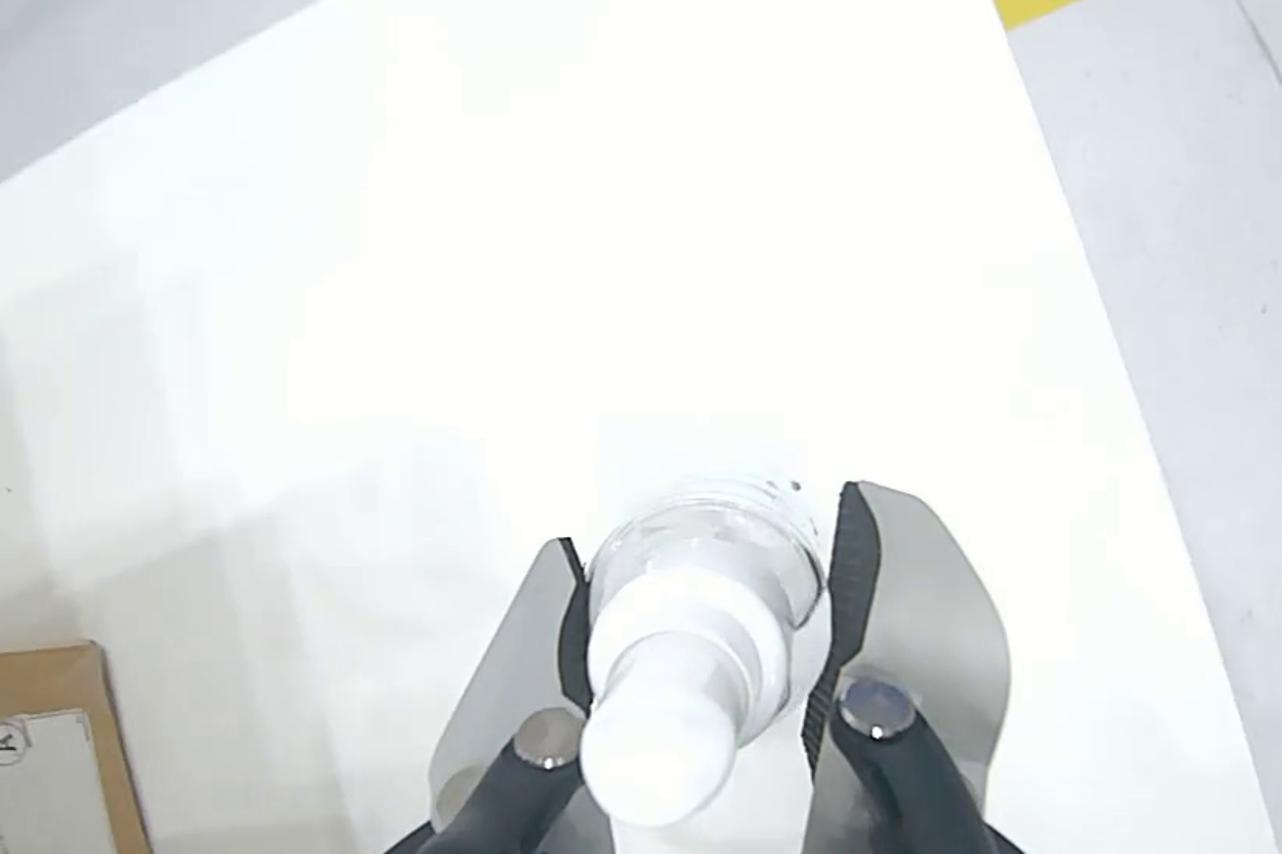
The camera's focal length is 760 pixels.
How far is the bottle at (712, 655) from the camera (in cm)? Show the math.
True size ≈ 2.5 cm
Edges: (589, 649), (790, 660)
Apparent size = √((790 − 589)² + (660 − 649)²) = 201 px
Depth = focal length × true size / apparent size = 760 × 2.5 / 201 = 9.5 cm
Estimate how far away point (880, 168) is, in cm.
24.8
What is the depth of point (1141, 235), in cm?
78.2
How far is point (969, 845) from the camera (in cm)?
7.3
